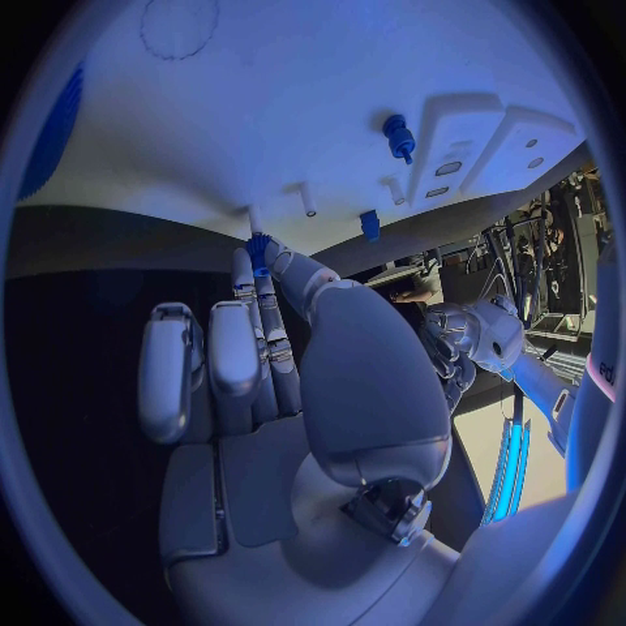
1. Does the gap between the lens and the spot at (275, 232) exceed 9 centimetres? (yes/no)
yes
2. Now find how far the spot at (298, 150) is from the spot at (240, 175).
3.5 centimetres
3. ok so the spot at (298, 150) and the spot at (180, 254), which one is further away from the camera in this shot
the spot at (180, 254)
4. i need the depth for the spot at (240, 175)
8.6 centimetres
